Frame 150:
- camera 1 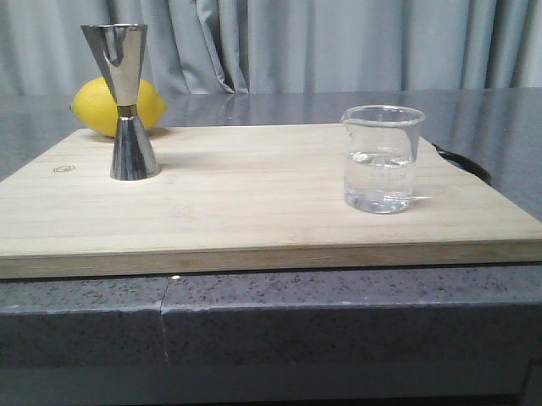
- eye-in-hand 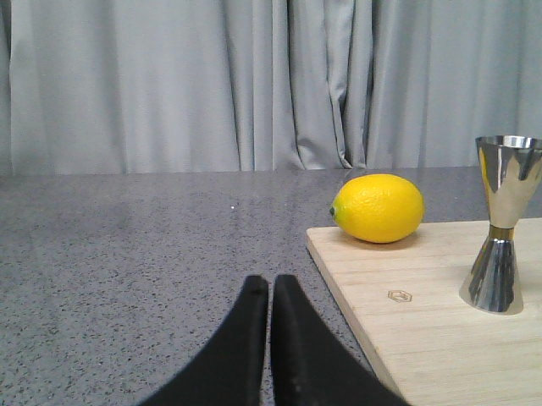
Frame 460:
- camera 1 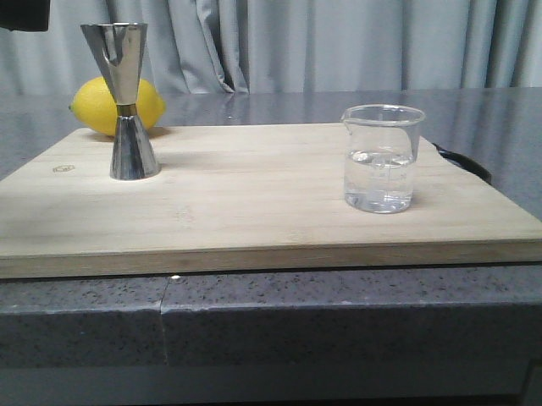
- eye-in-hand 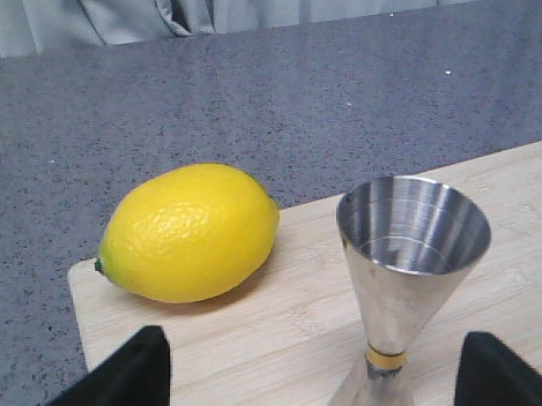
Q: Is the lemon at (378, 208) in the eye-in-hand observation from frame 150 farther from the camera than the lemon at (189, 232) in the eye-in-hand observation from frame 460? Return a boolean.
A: True
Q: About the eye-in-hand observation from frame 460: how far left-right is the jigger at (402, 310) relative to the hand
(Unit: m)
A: right 0.027
